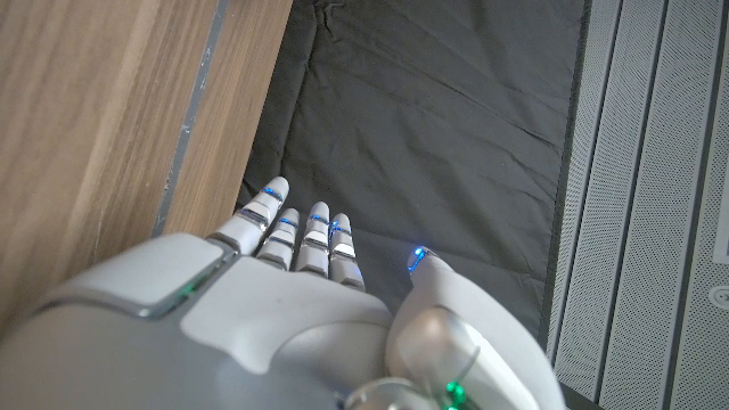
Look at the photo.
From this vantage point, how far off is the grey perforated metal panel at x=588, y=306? 116.5 cm
